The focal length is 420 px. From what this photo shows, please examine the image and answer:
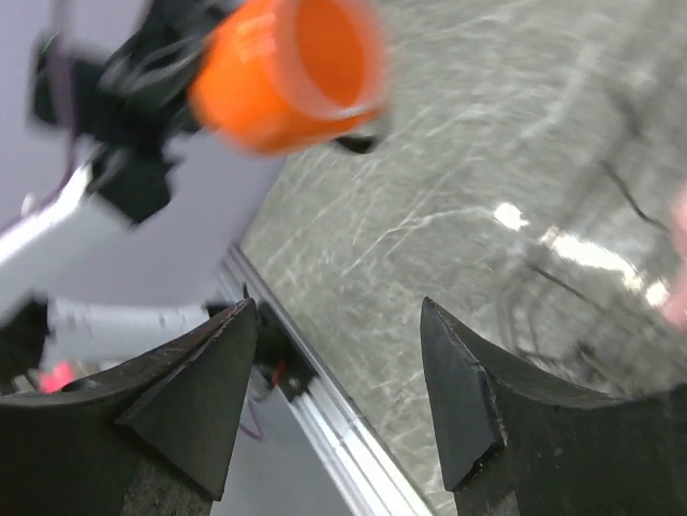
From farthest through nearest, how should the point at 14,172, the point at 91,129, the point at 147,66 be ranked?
the point at 14,172 > the point at 91,129 > the point at 147,66

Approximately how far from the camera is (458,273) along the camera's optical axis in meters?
0.52

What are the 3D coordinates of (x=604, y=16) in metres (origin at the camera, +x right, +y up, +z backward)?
(0.290, 0.274, -0.477)

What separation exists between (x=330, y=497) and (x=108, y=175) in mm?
485

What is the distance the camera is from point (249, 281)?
83.5 cm

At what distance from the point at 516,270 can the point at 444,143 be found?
0.22 m

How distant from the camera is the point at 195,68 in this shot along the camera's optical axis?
0.25 metres

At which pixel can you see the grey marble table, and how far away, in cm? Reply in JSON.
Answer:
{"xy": [451, 204], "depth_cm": 55.7}

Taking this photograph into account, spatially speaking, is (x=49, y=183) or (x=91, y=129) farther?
(x=49, y=183)

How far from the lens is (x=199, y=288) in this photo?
0.93 meters

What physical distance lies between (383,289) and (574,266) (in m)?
0.25

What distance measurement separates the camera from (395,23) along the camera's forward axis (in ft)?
2.40

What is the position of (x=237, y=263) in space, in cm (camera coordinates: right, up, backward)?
(-23.9, -1.7, -88.2)

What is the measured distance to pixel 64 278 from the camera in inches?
30.08

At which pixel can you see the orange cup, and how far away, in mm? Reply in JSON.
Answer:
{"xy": [290, 70], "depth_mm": 205}

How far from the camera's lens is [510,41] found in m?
0.56

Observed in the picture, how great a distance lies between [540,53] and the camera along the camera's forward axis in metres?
0.52

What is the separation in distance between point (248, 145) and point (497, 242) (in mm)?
347

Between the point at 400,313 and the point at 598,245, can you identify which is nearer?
the point at 598,245
